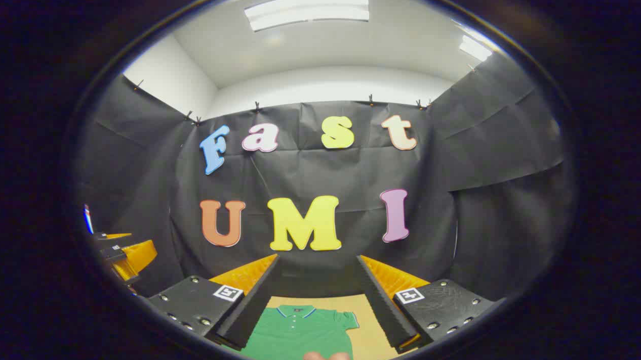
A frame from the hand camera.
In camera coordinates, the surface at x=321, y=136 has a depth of 94.8 centimeters.
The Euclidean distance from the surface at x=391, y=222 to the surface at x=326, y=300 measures 59.3 centimeters.
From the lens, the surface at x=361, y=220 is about 75.7 centimeters away.
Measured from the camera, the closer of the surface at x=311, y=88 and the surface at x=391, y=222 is the surface at x=391, y=222.
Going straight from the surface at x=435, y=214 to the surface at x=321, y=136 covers 85.3 centimeters.
